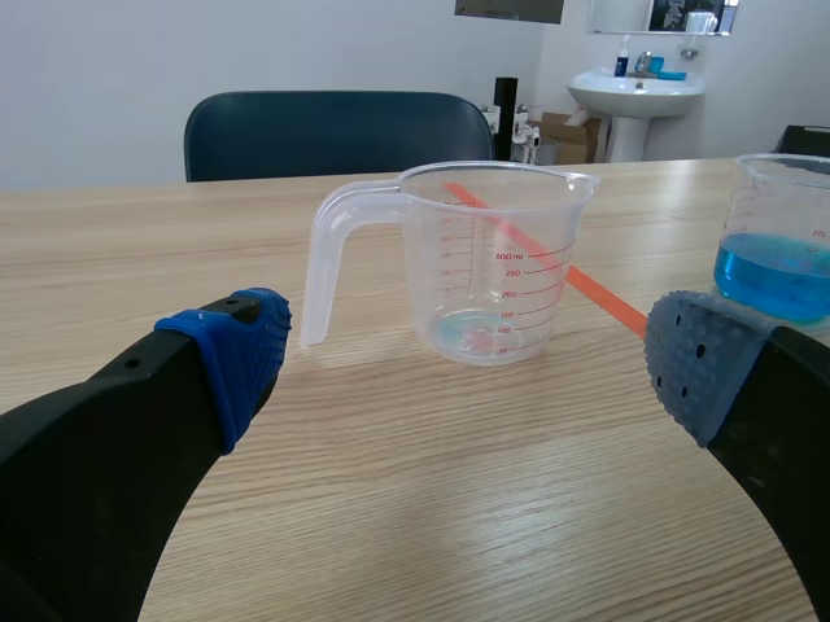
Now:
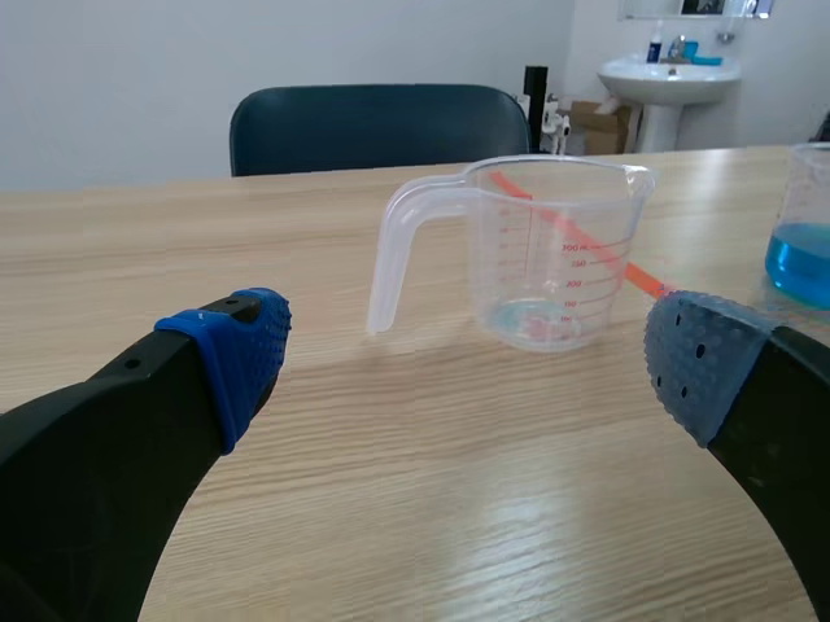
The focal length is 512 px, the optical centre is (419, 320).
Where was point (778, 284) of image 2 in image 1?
[726, 293]
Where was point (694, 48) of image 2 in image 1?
[660, 63]
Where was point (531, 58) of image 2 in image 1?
[501, 70]
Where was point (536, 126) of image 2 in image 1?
[505, 136]
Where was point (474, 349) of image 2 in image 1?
[412, 362]
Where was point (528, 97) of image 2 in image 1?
[498, 108]
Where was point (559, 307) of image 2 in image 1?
[502, 318]
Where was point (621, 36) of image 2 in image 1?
[590, 50]
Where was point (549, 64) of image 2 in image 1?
[519, 75]
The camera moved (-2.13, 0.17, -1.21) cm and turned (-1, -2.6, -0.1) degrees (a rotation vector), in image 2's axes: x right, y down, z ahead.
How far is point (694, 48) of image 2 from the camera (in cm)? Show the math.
Match in image 1: (660, 63)
Lens distortion: small
With the camera's turn undone = (660, 63) rotated by (1, 2.6, 0.1) degrees = (692, 46)
Shift in x = 692 - 694 = -2 px, too small to triangulate
Estimated depth ≈ 225.4 cm
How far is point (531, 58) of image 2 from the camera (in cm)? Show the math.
Match in image 1: (501, 70)
Lens distortion: small
With the camera's turn undone = (501, 70) rotated by (1, 2.6, 0.1) degrees = (526, 57)
Shift in x = 526 - 531 = -5 px, too small to triangulate
Estimated depth ≈ 231.0 cm
